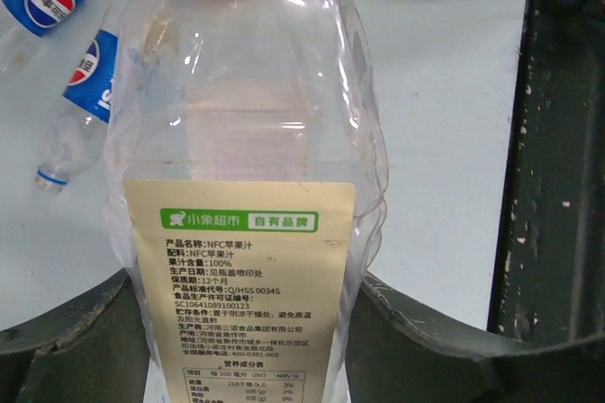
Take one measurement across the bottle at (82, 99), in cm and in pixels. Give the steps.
Actual size ≈ 4.8 cm
Opposite edges: (62, 93), (109, 108)
Size in the image = √((109 − 62)² + (108 − 93)²) = 49 px
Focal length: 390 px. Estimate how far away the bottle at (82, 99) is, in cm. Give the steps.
Depth = focal length × actual size ÷ size in the image = 390 × 4.8 ÷ 49 = 38.2 cm
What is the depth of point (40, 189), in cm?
43.1
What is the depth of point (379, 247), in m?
0.300
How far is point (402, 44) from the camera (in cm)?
33.5
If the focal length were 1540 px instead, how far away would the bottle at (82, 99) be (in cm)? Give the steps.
Depth = focal length × actual size ÷ size in the image = 1540 × 4.8 ÷ 49 = 150.9 cm
